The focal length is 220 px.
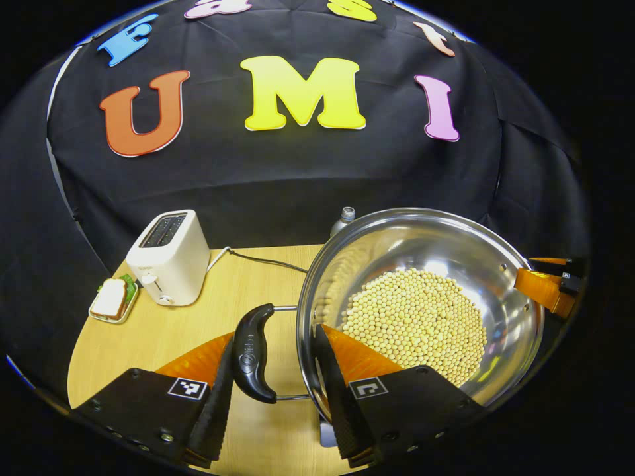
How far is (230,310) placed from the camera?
37.9cm

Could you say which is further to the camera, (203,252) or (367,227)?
(203,252)

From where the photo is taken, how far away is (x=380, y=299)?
0.204 m

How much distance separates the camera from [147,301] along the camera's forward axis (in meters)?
0.352

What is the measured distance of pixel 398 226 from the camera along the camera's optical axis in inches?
8.34

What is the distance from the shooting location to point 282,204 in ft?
2.000

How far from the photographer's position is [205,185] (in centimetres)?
52.0

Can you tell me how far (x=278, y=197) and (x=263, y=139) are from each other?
7.62 inches

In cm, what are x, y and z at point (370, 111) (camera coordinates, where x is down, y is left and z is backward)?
(-40.6, -16.6, -49.0)

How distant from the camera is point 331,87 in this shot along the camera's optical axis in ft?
1.418

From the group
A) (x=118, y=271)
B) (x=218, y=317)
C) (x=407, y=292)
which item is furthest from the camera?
(x=118, y=271)

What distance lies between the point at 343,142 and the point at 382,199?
9.70 inches

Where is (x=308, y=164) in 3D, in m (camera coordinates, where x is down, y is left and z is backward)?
(-0.234, 0.020, -0.558)

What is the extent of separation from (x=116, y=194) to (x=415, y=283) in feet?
2.581

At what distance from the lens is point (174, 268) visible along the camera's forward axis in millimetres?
314

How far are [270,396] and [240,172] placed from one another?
571 mm

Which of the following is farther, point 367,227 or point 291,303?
point 291,303

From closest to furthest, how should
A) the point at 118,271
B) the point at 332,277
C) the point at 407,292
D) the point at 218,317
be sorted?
the point at 332,277 < the point at 407,292 < the point at 218,317 < the point at 118,271

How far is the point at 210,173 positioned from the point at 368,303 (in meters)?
0.539

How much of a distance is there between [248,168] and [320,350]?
54.5cm

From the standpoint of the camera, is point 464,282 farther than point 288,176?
No

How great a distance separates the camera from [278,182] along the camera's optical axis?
56.9 cm

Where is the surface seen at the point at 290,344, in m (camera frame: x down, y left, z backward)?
(0.208, 0.041, -0.318)
